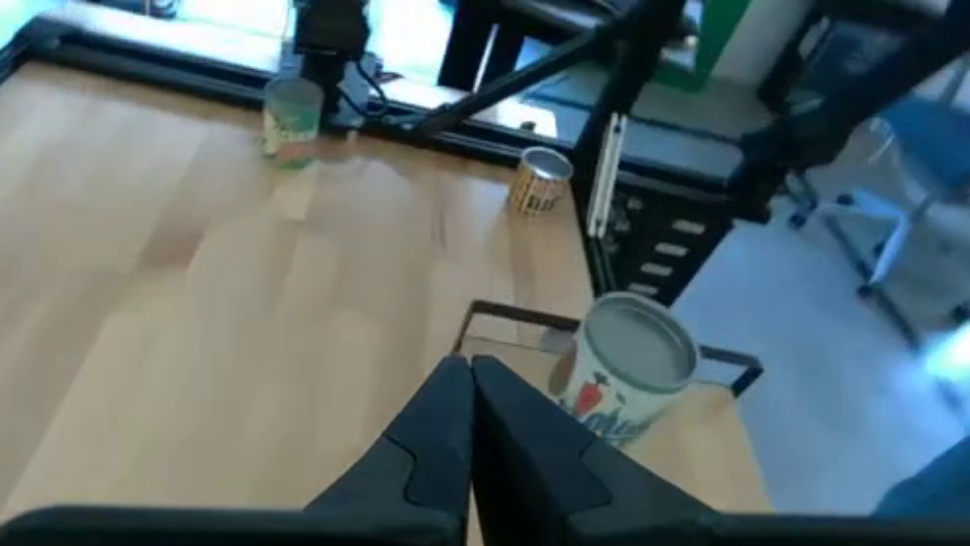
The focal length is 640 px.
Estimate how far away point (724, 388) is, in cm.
44.0
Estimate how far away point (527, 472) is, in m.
0.069
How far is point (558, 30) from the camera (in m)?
1.121
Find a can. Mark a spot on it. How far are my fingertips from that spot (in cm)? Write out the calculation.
Where the fingertips would meet: pixel (463, 383), depth ≈ 11.0 cm
Can: pixel (636, 355), depth ≈ 34.2 cm
Forward = object depth − fingertip depth = 34.2 − 11.0 = 23.2 cm
Right of the fingertips ≈ 11.6 cm
Down from the fingertips ≈ 2.5 cm
Straight-line distance = √(forward² + right² + down²) = √(23.2² + 11.6² + 2.5²) = 26.1 cm
